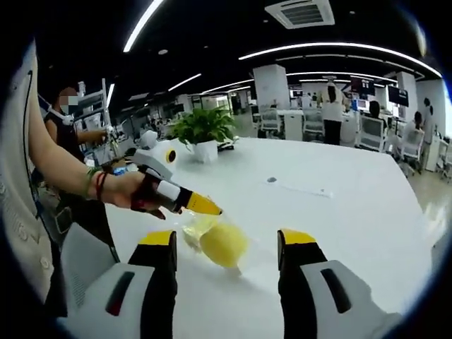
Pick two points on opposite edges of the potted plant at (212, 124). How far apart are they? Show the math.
Physical span ≈ 28.0 cm
Edge pixels: (192, 145), (226, 111)
Span in pixels = √((226 - 192)² + (145 - 111)²) = 48 px
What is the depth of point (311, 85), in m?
4.792
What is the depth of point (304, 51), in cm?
329.5
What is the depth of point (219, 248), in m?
0.208
